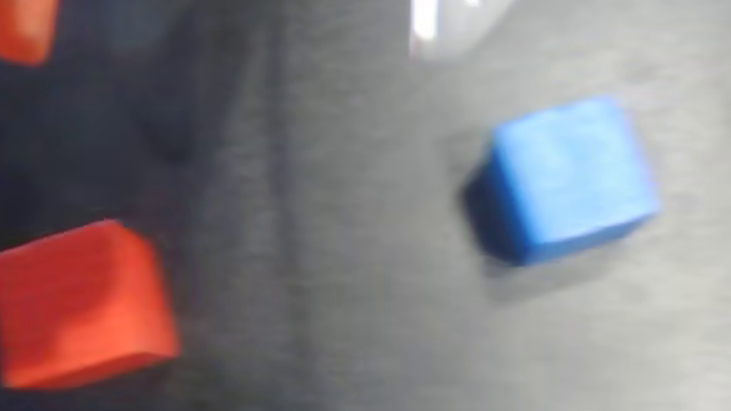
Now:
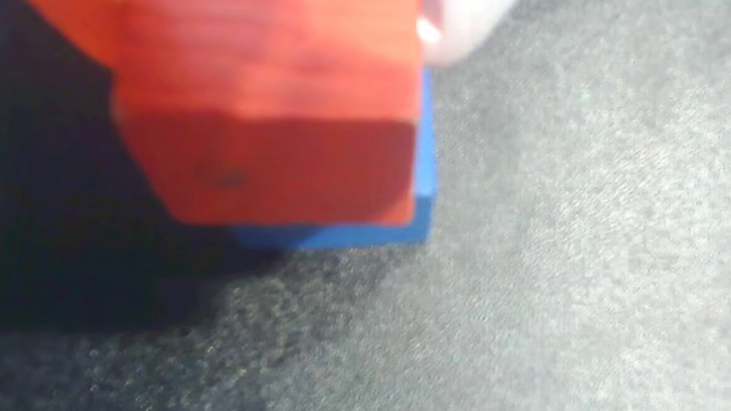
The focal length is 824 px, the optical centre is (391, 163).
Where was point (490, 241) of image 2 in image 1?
[644, 233]
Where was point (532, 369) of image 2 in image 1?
[691, 303]
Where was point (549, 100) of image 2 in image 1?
[652, 136]
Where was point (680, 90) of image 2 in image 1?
[727, 111]
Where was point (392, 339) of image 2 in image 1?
[607, 306]
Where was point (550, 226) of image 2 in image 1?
[676, 216]
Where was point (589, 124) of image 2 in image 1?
[680, 146]
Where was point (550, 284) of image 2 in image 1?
[686, 250]
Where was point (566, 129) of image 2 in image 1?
[668, 152]
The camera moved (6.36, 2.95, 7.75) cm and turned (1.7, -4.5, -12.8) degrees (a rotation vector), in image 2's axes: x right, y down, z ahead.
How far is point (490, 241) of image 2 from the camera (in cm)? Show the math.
Same point in image 1: (644, 233)
Lens distortion: small
Without the rotation = (644, 233) rotated by (-1.7, 4.5, 12.8) degrees = (692, 323)
Shift in x = 692 − 490 = 202 px
Pixels from centre = 692 − 391 = 301 px
Depth = (focal length × move right − pixels from centre × move ahead) / shift = (824 × 6.36 − 301 × 7.75) / 202 = (5240.64 − 2332.75) / 202 = 2907.89 / 202 = 14.4 cm
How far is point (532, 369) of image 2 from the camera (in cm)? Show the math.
Same point in image 1: (691, 303)
Lens distortion: small
Without the rotation = (691, 303) rotated by (-1.7, 4.5, 12.8) degrees = (725, 406)
Shift in x = 725 − 532 = 193 px
Pixels from centre = 725 − 391 = 334 px
Depth = (focal length × move right − pixels from centre × move ahead) / shift = (824 × 6.36 − 334 × 7.75) / 193 = (5240.64 − 2588.5) / 193 = 2652.14 / 193 = 13.7 cm
